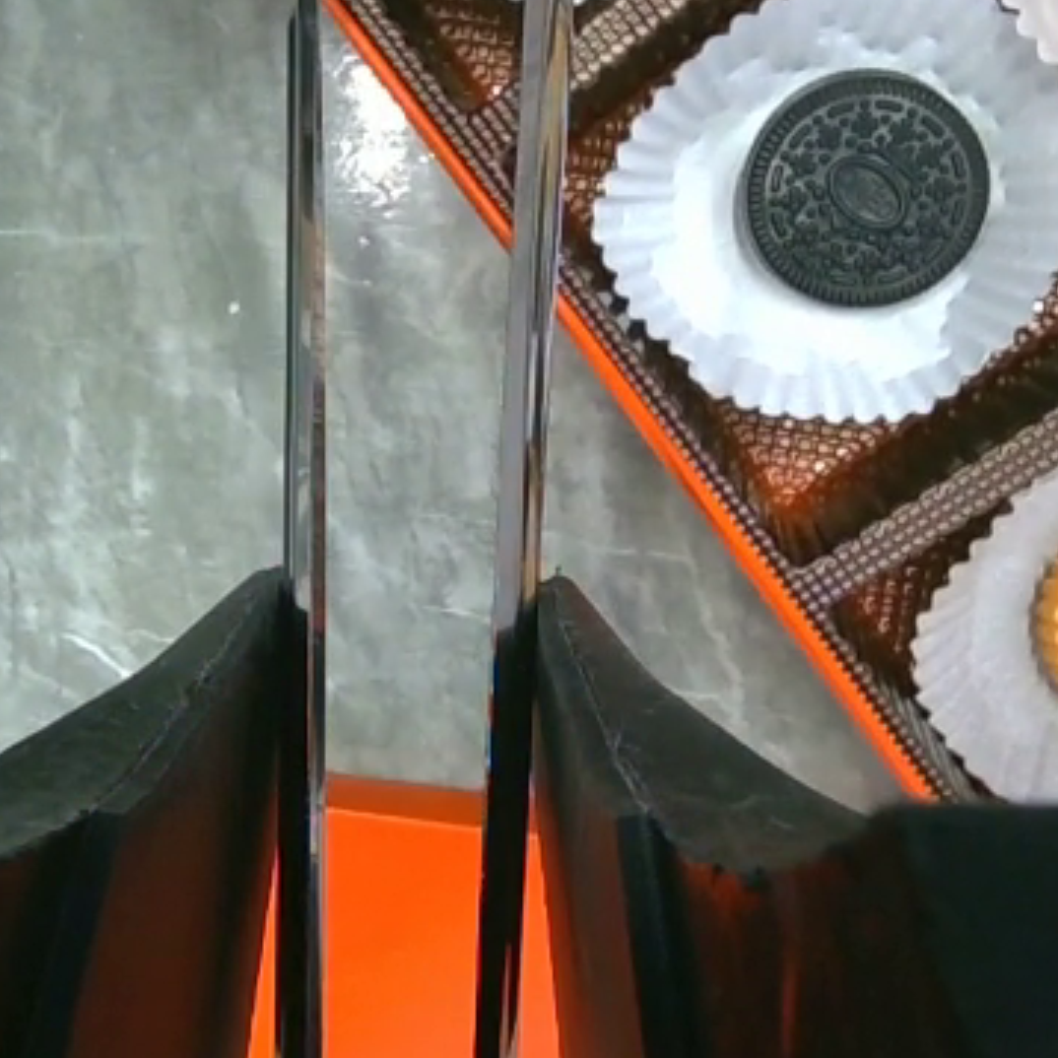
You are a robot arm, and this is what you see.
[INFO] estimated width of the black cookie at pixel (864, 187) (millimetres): 47
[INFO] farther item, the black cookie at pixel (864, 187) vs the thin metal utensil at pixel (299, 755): black cookie
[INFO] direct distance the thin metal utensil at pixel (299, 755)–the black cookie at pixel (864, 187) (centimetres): 16.4
